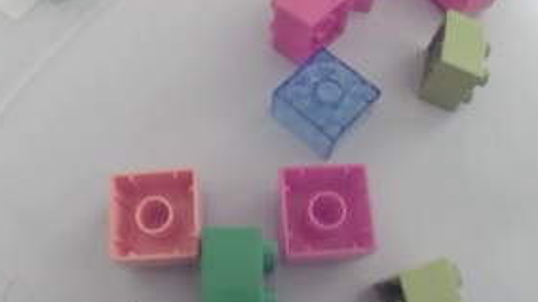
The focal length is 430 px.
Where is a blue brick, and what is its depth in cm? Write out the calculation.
Location: (324, 101)
Opposite edges: (292, 75), (351, 126)
Size in the image = sqrt((351 - 292)^2 + (126 - 75)^2) = 78 px
True size ≈ 3.0 cm
Distance from the camera = focal length * true size / size in the image = 430 * 3.0 / 78 = 16.5 cm
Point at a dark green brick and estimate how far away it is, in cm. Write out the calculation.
Location: (236, 278)
Opposite edges: (198, 277), (265, 277)
Size in the image = 265 - 198 = 67 px
True size ≈ 2.0 cm
Distance from the camera = focal length * true size / size in the image = 430 * 2.0 / 67 = 12.8 cm
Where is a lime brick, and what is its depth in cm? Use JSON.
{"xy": [434, 293], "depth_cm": 13.0}
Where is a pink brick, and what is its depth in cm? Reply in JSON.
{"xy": [327, 211], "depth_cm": 15.1}
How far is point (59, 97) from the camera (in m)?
0.180
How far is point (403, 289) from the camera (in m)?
0.130
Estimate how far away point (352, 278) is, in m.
0.162
